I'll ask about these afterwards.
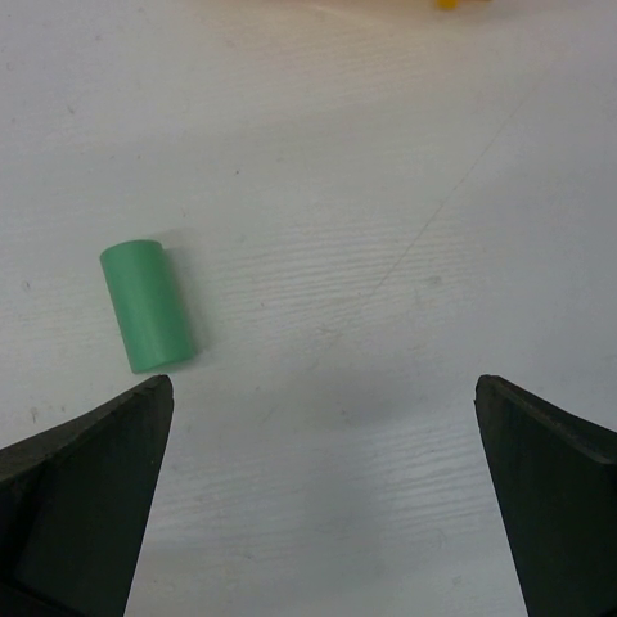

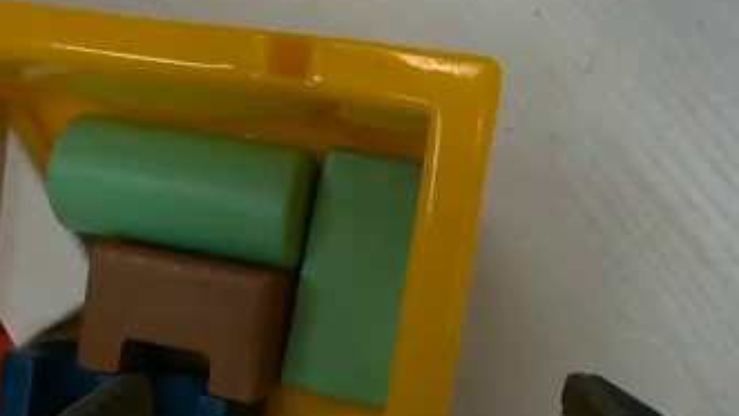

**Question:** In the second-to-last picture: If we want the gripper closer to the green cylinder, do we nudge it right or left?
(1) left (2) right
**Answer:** 1

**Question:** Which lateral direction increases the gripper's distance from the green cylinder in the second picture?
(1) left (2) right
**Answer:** 2

